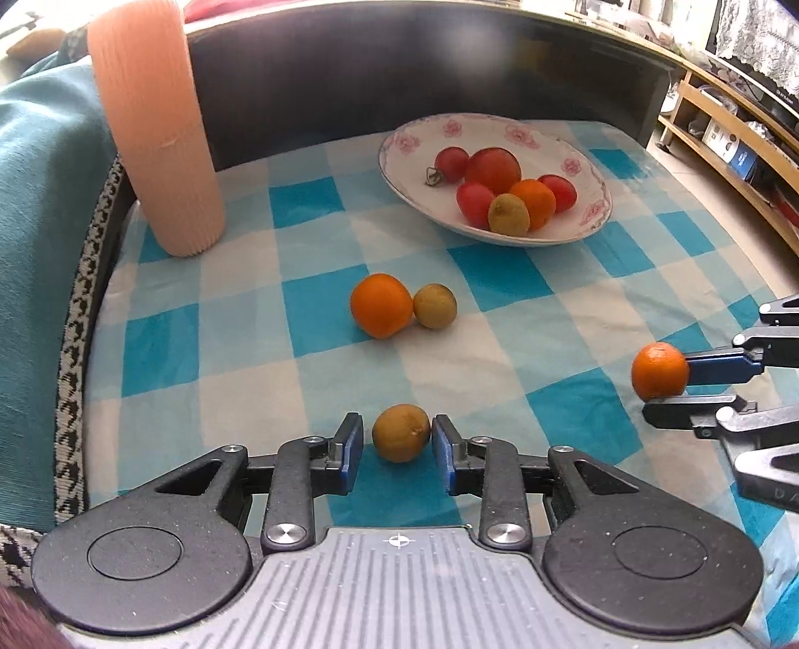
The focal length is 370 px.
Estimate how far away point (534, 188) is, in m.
0.22
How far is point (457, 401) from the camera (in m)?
0.18
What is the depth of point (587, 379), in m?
0.19
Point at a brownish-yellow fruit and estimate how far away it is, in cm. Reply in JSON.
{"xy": [401, 432], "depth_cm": 14.3}
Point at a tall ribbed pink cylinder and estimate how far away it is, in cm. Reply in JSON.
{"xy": [155, 125], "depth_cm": 14.6}
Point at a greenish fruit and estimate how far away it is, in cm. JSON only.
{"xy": [434, 305], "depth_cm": 18.9}
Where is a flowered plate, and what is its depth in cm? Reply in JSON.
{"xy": [499, 125], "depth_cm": 29.2}
